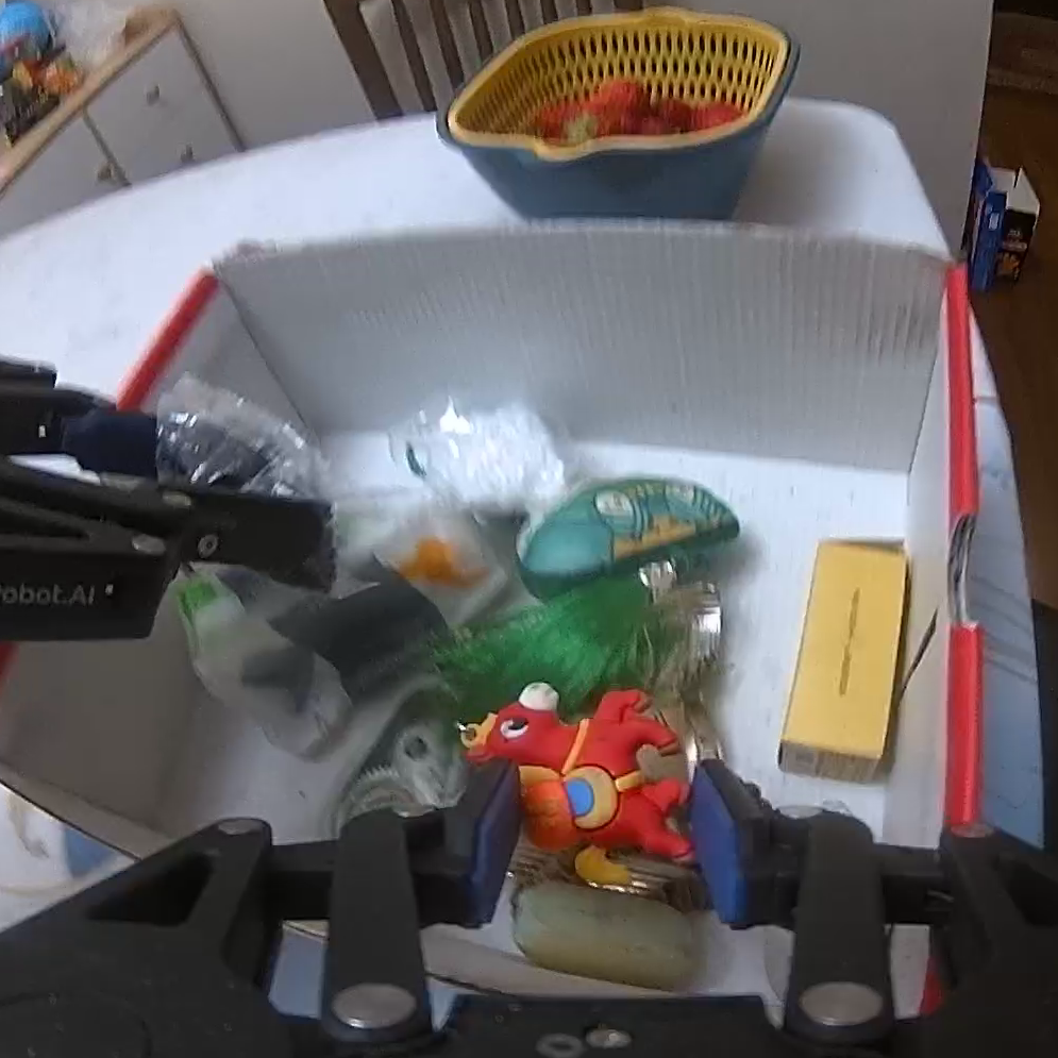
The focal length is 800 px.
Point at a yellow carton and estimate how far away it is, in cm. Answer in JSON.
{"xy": [837, 723], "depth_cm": 21.9}
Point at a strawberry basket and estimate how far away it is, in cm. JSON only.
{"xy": [671, 56], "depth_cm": 36.9}
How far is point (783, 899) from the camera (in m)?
0.095
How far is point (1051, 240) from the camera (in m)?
1.275
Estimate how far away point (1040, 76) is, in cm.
153.3
